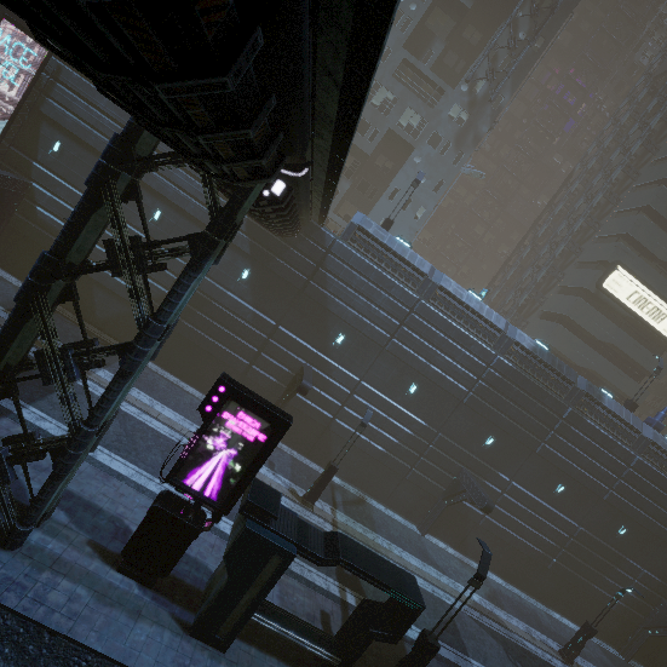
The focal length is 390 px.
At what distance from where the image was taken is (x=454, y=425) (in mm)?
24415

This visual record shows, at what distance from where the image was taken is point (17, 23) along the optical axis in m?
18.0

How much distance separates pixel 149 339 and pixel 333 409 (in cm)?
1595

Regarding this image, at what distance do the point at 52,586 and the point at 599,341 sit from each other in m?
43.3

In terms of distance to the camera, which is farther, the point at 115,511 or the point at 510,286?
the point at 510,286

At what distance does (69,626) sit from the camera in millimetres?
8927

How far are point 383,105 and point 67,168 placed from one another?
1016 inches

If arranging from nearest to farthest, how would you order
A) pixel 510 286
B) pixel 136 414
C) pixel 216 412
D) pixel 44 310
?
1. pixel 44 310
2. pixel 216 412
3. pixel 136 414
4. pixel 510 286

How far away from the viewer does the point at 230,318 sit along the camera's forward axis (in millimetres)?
22254

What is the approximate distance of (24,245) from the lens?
2114 centimetres

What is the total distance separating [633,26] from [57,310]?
8240 centimetres

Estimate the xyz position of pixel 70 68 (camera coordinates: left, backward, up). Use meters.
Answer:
(13.56, -19.80, 13.72)

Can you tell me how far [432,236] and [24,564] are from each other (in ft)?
193

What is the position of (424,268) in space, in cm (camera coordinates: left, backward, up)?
(-546, -2311, 394)

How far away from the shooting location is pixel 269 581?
1027cm

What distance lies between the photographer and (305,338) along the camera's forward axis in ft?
75.2

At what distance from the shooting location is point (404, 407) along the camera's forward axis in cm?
2424

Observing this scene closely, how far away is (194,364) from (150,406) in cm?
451

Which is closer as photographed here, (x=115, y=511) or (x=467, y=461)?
(x=115, y=511)

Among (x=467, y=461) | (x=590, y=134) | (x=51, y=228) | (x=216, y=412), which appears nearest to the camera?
(x=216, y=412)

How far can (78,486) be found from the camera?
1226 centimetres

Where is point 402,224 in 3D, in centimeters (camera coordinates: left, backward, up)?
(-647, -3588, 1020)

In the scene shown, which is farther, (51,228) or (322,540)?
(51,228)
